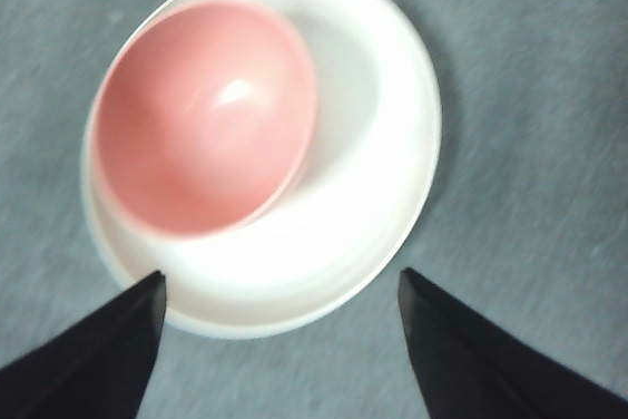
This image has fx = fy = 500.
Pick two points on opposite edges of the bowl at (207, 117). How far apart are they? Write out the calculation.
Real span: about 12.4 cm
Edge pixels: (119, 202), (293, 28)
Span in the image = sqrt((293 - 119)^2 + (202 - 28)^2) = 246 px
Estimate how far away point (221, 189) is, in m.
0.285
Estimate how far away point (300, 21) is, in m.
0.298
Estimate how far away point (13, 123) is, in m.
0.346
